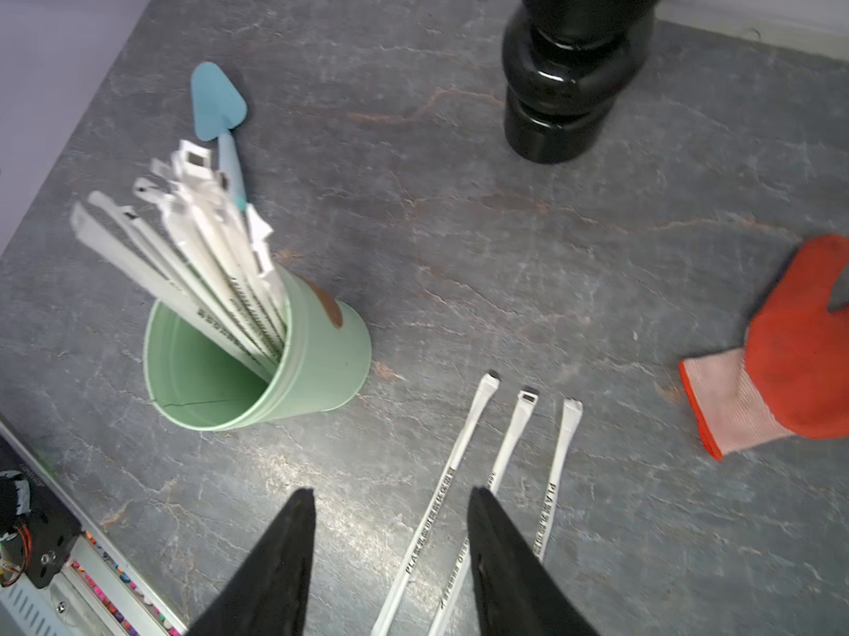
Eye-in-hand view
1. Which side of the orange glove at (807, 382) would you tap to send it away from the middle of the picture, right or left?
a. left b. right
a
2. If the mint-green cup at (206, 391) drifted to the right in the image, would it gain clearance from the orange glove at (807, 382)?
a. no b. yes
a
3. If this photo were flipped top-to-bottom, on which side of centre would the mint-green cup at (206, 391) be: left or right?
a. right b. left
b
